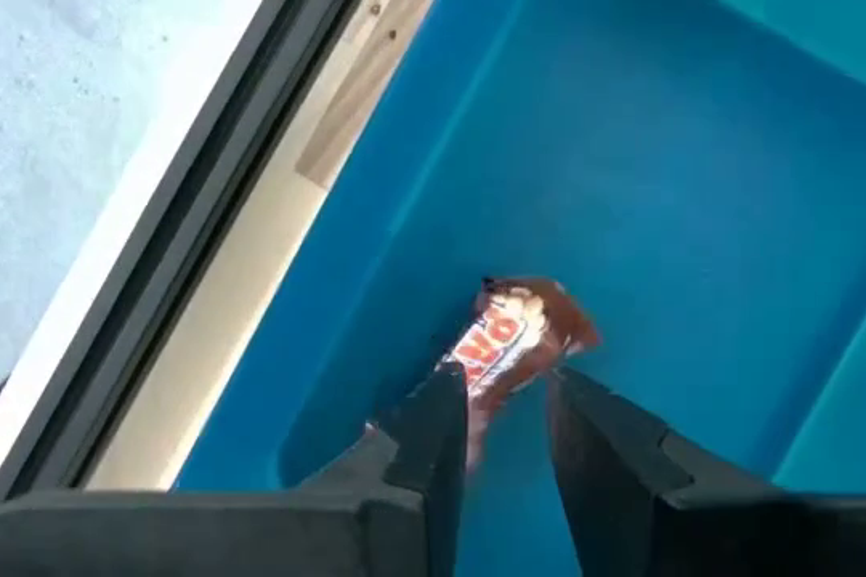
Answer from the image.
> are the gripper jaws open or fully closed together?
open, with a gap
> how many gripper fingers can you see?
two
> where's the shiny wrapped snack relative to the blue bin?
The wrapped snack is inside the blue bin, by the gripper fingers.
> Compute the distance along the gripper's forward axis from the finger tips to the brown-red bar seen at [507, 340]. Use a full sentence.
In the gripper's forward direction, the gap from the tips to the brown-red bar seen at [507, 340] measures 51 mm.
